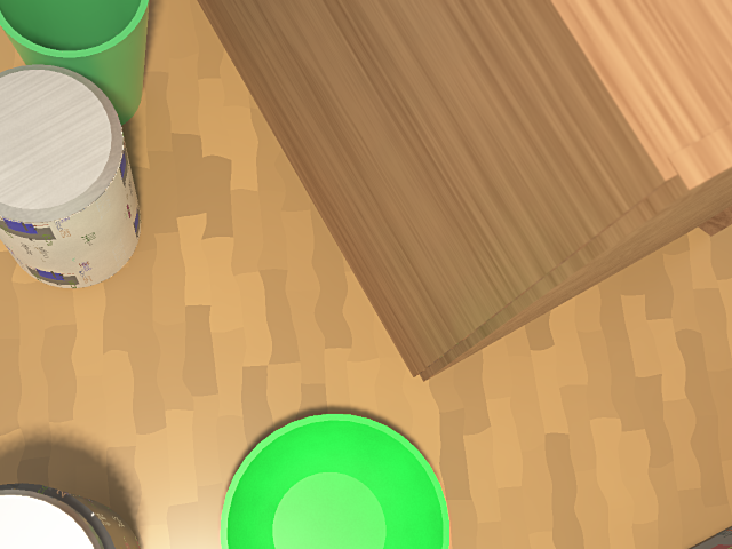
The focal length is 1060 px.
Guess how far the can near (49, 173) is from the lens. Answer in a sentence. The depth is 40.8 cm.
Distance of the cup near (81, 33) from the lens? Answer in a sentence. It's 53.1 cm away.
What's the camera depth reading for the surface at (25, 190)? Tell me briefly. 40.6 cm or so.
